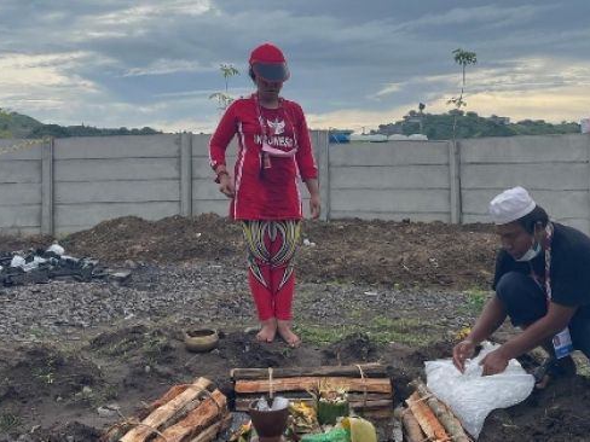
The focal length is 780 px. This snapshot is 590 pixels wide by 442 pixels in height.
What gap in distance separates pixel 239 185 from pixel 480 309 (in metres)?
3.33

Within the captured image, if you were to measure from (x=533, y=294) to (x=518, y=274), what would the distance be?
0.14 meters

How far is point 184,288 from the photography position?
31.0ft

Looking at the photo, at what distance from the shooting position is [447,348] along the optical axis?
17.6ft

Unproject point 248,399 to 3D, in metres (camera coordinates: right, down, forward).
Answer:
(-0.27, 1.02, 4.45)

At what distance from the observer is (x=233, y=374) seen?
4.53 metres

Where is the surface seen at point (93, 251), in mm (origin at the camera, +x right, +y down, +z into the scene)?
(-3400, 521, 13201)

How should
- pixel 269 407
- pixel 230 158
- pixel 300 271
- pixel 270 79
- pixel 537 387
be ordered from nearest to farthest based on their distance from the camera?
pixel 269 407 → pixel 537 387 → pixel 270 79 → pixel 300 271 → pixel 230 158

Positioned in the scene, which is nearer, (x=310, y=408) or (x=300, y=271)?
(x=310, y=408)

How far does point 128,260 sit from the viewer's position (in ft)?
40.2

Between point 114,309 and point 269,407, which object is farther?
point 114,309

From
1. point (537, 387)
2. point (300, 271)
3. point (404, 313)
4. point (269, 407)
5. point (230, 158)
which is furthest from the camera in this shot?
point (230, 158)

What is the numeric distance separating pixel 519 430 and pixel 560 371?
723 mm

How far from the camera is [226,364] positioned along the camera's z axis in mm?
5252

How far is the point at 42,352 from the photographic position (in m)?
5.30

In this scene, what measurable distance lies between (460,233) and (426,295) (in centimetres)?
487

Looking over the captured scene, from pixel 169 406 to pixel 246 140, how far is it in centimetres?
229

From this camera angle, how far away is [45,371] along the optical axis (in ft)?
16.8

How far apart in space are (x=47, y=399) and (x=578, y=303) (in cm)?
317

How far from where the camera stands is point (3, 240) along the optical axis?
1494 cm

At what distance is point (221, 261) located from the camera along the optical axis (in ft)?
38.6

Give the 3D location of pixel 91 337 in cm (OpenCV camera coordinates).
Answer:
(-180, 103, 690)

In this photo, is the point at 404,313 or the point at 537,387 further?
the point at 404,313
